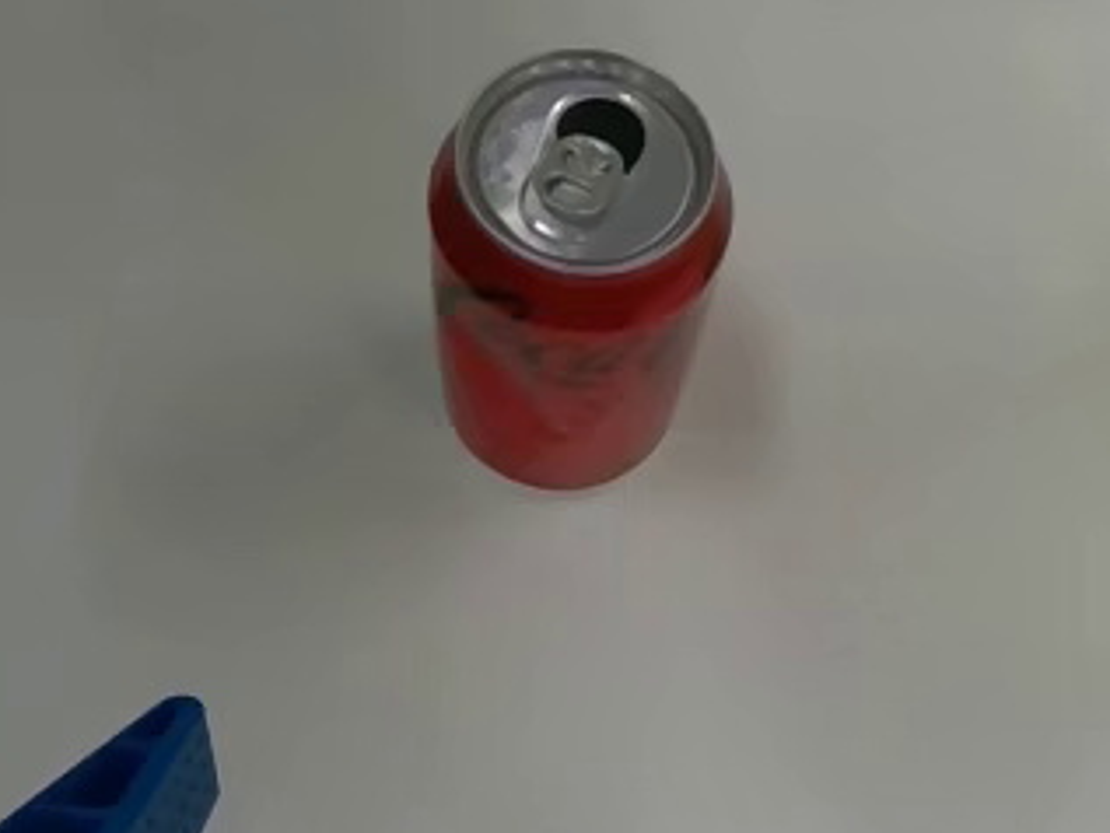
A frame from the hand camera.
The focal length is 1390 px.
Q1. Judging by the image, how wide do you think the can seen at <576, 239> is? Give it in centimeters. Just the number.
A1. 6.0

